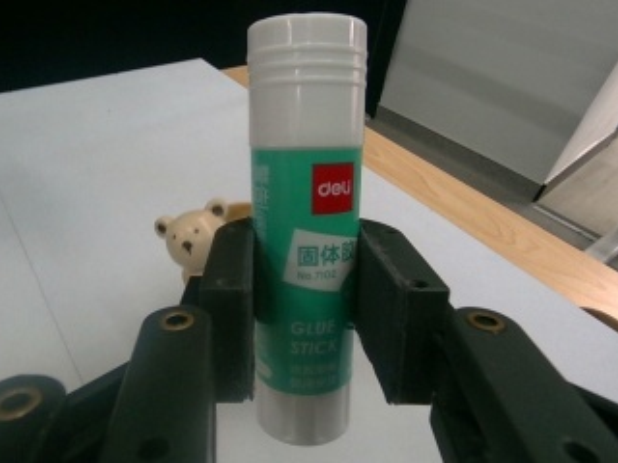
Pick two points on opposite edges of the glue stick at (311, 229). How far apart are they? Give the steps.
Physical span: about 2.3 cm
Endpoints: (255, 229), (358, 229)
Span in pixels = 358 - 255 = 103 px
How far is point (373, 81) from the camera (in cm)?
172.1
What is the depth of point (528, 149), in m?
1.456
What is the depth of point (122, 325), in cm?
25.5
